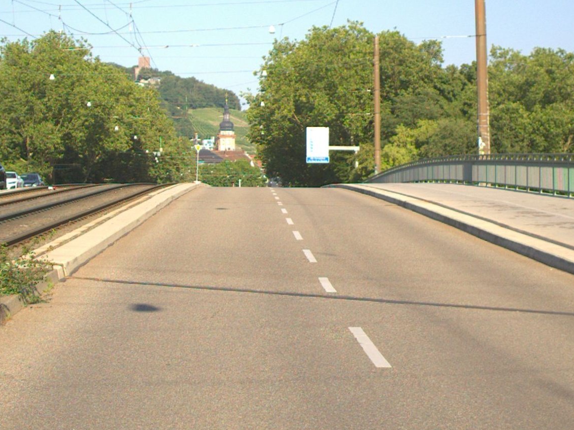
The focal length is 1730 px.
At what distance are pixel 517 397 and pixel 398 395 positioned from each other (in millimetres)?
792

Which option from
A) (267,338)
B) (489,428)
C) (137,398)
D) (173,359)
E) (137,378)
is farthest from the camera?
(267,338)

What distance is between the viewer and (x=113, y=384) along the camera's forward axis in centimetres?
1181

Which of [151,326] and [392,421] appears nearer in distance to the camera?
[392,421]

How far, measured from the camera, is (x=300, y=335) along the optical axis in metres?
15.2

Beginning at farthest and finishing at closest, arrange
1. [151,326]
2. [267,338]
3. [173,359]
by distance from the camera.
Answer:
[151,326] > [267,338] > [173,359]

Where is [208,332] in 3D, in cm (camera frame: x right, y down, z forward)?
(-69, 103, 1528)

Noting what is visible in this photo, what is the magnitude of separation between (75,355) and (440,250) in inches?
572

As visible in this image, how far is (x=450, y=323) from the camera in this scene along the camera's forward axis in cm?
1644

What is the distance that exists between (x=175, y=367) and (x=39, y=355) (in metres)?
1.23

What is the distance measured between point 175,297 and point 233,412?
8.28m

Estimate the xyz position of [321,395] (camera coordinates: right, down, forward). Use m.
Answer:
(0.23, 1.19, 11.44)

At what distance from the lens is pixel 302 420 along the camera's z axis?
33.9ft

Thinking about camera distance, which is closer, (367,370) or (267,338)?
(367,370)

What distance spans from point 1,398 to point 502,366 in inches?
156

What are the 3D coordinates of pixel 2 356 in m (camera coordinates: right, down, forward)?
(-2.20, 1.08, 13.29)

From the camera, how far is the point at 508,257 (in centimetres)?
2616

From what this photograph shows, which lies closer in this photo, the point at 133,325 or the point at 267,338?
the point at 267,338

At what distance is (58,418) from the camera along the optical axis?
1044 cm

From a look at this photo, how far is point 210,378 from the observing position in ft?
40.2

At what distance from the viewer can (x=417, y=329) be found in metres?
15.8

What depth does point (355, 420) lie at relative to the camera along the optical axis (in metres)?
10.4

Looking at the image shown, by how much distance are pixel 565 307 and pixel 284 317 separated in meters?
3.19
